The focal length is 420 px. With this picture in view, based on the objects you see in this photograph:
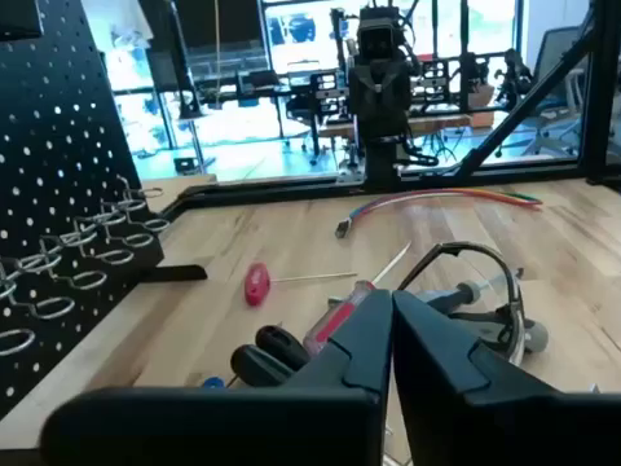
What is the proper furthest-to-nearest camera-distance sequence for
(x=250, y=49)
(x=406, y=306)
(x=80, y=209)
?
(x=250, y=49)
(x=80, y=209)
(x=406, y=306)

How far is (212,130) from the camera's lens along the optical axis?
12.277 feet

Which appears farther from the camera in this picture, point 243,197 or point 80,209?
point 243,197

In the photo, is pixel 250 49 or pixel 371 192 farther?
pixel 250 49

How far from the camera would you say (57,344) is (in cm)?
36.9

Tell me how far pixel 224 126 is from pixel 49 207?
349.9 centimetres

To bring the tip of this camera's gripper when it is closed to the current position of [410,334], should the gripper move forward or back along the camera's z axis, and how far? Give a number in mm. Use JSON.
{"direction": "back", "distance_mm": 27}

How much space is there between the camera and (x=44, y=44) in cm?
38.9

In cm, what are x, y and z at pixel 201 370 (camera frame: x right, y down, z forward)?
(-8.3, 10.6, 32.9)

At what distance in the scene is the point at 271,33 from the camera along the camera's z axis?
3.373 meters

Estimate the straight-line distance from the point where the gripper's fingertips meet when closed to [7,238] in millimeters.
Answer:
328

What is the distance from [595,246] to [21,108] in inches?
21.22

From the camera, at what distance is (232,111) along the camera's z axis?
12.002 ft

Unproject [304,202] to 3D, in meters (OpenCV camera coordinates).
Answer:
(-0.008, -0.048, 0.675)

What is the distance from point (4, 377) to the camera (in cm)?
32.0

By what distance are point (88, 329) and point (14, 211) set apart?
0.411 feet

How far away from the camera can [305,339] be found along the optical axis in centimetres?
33.5

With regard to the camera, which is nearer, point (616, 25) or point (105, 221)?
point (105, 221)

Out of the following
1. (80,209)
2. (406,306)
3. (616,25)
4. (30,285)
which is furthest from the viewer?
(616,25)

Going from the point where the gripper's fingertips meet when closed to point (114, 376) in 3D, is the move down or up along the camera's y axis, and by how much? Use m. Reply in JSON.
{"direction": "down", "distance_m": 0.091}

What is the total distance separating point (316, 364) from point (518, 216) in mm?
513

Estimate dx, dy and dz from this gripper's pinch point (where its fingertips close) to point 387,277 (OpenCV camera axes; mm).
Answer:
(57, 24, 309)

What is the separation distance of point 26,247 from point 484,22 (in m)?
3.753

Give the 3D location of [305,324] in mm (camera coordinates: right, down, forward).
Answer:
(-3, 79, 365)

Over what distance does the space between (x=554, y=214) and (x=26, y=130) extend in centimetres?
55.1

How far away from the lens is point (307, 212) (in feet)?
2.056

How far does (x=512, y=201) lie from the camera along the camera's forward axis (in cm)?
56.0
